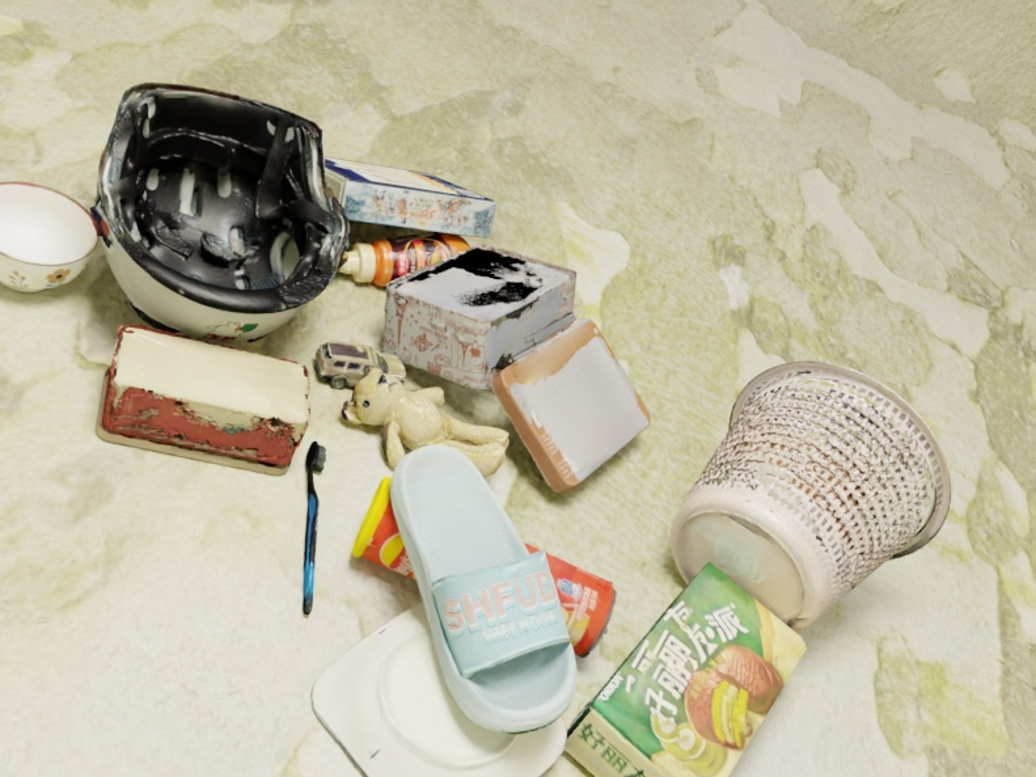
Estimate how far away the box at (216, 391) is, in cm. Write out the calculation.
Opposite edges: (105, 378), (308, 424)
Physical size parallel to the image plane ≈ 17.6 cm
Size in pixels = √((308 − 105)² + (424 − 378)²) = 208 px
Focal length ≈ 1200 px
Distance = focal length × physical size / size in pixels = 1200 × 17.6 / 208 = 101.5 cm
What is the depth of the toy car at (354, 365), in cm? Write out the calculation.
Opposite edges: (313, 366), (404, 366)
Physical size parallel to the image plane ≈ 8.8 cm
Size in pixels = 404 − 313 = 91 px
Distance = focal length × physical size / size in pixels = 1200 × 8.8 / 91 = 116.0 cm
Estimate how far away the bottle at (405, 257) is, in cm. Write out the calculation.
Opposite edges: (339, 268), (472, 247)
Physical size parallel to the image plane ≈ 14.4 cm
Size in pixels = √((472 − 339)² + (268 − 247)²) = 135 px
Distance = focal length × physical size / size in pixels = 1200 × 14.4 / 135 = 128.0 cm
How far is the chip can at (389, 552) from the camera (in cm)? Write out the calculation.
Opposite edges: (365, 515), (608, 624)
Physical size parallel to the image plane ≈ 22.1 cm
Size in pixels = √((608 − 365)² + (624 − 515)²) = 266 px
Distance = focal length × physical size / size in pixels = 1200 × 22.1 / 266 = 99.7 cm
